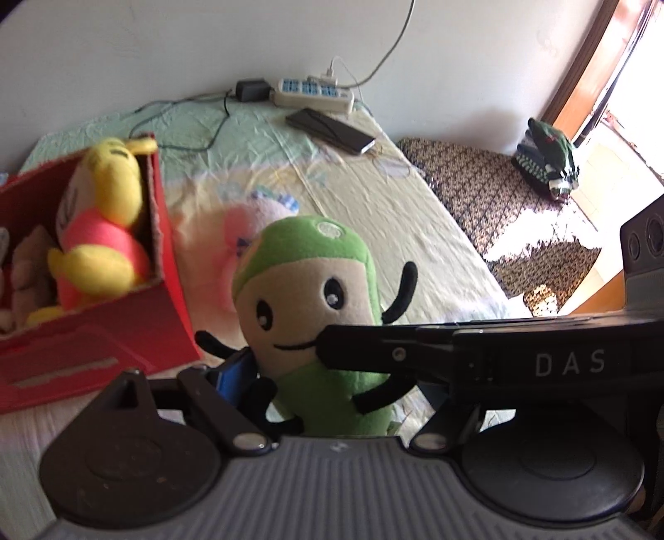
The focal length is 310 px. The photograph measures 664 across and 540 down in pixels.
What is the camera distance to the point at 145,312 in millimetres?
166

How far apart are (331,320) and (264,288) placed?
0.03 metres

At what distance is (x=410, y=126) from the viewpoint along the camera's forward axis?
2.775 feet

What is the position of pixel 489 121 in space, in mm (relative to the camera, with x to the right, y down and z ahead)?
(533, -559, 931)

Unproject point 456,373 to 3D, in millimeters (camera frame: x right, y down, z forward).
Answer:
(31, 27, 77)

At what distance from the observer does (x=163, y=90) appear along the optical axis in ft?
1.58

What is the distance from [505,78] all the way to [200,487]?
3.831 feet

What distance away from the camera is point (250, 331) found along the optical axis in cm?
13.2

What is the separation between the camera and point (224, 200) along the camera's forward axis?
375 mm

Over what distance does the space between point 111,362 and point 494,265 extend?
2.230ft

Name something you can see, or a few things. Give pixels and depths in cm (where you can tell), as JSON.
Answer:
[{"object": "patterned mattress", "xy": [477, 187], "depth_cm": 77.8}, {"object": "yellow plush", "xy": [111, 183], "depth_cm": 15.8}, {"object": "red box", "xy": [166, 269]}, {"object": "power strip", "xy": [310, 94], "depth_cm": 54.5}, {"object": "pink bunny plush", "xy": [249, 219], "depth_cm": 27.8}, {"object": "dark phone", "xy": [332, 130], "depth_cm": 51.4}]

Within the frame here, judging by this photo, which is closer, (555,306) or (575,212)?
(575,212)

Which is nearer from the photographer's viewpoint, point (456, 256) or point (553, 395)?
point (553, 395)

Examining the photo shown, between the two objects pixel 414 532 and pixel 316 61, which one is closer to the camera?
pixel 414 532

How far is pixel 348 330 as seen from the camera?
11.5cm

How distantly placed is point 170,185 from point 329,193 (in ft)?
0.75

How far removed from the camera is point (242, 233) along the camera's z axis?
280 mm

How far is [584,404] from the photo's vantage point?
2.40 inches
